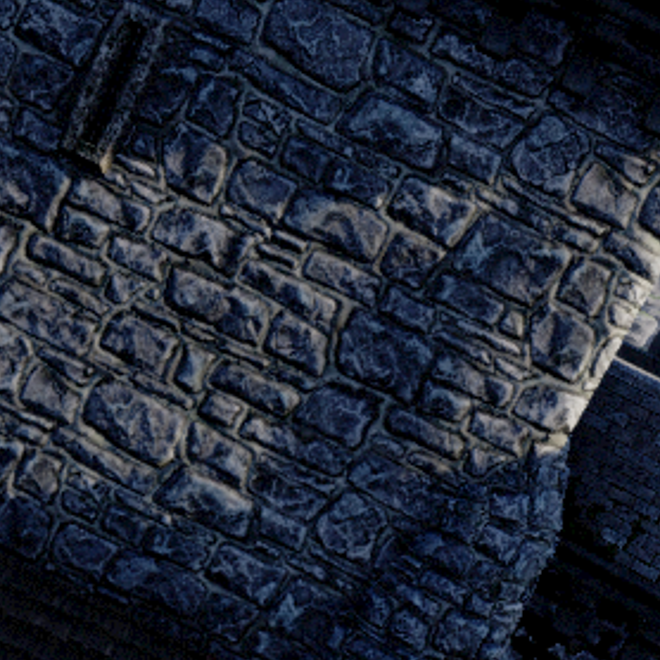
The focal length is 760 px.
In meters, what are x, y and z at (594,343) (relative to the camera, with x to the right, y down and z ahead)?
(3.01, 0.09, 9.09)

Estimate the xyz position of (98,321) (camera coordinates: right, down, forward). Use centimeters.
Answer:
(-274, -13, 884)

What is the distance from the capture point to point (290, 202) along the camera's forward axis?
855cm

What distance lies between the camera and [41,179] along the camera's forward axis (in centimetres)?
839

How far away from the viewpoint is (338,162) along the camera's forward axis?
845 cm

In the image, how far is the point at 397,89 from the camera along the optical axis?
827cm

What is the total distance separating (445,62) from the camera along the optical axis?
8.21m

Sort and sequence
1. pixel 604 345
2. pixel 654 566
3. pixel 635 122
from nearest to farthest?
pixel 635 122, pixel 604 345, pixel 654 566

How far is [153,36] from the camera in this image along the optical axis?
7919mm

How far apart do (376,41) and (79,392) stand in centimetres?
535

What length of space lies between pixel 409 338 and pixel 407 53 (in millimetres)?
3246

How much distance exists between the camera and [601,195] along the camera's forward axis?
8.65 m

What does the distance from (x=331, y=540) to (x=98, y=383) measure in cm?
338

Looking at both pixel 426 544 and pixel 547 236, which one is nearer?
pixel 547 236

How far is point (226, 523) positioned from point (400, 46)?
19.6 ft

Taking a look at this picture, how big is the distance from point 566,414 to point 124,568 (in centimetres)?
564

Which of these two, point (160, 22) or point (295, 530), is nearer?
point (160, 22)

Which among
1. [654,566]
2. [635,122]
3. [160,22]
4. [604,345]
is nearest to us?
[160,22]

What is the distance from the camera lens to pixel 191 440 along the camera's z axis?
9251mm

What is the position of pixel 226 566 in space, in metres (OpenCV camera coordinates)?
(-1.29, 2.81, 9.68)

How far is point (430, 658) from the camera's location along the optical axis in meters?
9.62

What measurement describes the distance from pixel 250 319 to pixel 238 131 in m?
2.18

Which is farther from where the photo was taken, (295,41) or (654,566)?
(654,566)
